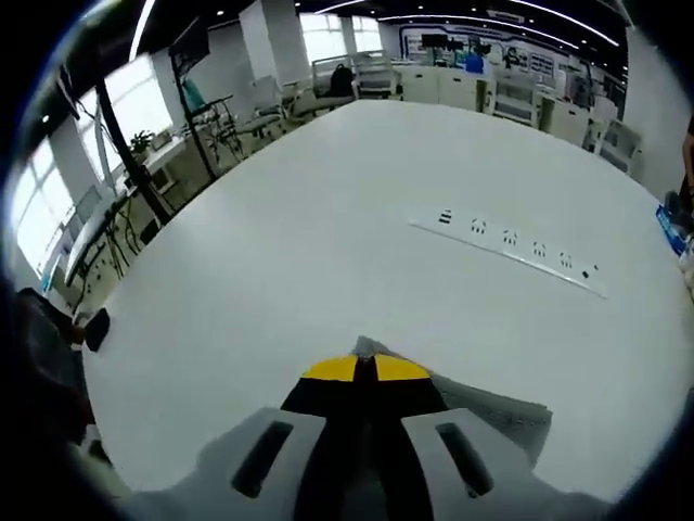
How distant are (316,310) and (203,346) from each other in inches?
5.19

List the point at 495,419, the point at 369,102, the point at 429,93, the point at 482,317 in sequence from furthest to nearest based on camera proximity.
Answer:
1. the point at 429,93
2. the point at 369,102
3. the point at 482,317
4. the point at 495,419

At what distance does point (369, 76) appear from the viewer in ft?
6.459

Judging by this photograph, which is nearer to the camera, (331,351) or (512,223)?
(331,351)

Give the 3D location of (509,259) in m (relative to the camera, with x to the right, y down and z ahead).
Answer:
(0.163, 0.007, 0.210)

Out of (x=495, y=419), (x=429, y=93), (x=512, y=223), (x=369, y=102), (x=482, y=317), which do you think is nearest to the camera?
(x=495, y=419)

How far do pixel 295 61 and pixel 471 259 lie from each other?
15.025 feet

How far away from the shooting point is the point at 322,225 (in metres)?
0.280

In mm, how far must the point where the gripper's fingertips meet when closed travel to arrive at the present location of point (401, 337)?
57

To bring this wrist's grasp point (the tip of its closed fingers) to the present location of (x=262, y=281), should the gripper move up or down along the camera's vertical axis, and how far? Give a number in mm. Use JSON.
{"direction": "up", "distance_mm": 25}

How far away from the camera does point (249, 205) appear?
340 mm

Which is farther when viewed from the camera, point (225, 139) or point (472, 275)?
point (225, 139)

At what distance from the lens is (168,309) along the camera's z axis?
218mm

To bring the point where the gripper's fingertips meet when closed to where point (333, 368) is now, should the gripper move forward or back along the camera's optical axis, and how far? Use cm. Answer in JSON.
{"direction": "back", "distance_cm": 3.4}

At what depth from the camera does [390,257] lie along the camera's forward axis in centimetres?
23.3

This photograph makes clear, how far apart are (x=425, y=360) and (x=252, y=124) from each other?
2941 mm

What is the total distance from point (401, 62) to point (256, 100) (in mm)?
3661

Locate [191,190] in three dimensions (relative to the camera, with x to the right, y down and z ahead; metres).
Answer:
(-2.016, -0.761, 2.154)

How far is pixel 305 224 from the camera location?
0.938 ft

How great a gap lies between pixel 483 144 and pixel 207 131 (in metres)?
2.013

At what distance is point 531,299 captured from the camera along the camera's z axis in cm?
17.6

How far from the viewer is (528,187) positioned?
0.290 metres

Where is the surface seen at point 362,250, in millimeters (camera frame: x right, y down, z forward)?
(5, -4, 245)

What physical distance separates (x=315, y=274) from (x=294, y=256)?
0.125ft

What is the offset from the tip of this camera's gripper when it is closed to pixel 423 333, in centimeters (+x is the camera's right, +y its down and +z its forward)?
(4.2, 1.1, 4.8)

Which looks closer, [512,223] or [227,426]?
[227,426]

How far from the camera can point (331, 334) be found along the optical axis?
0.610 feet
